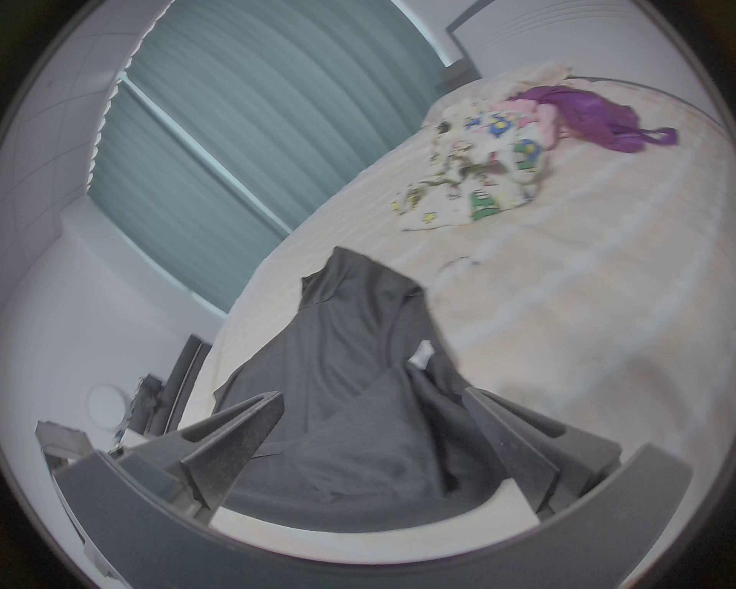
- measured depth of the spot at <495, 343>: 14.0 centimetres
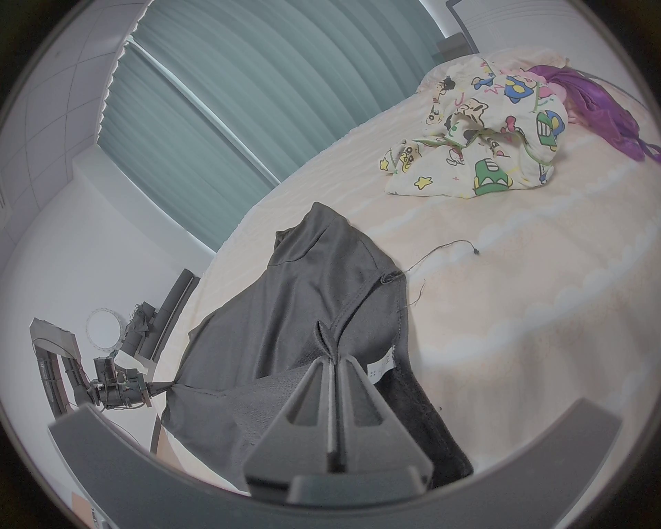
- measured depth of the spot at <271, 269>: 32.8 centimetres
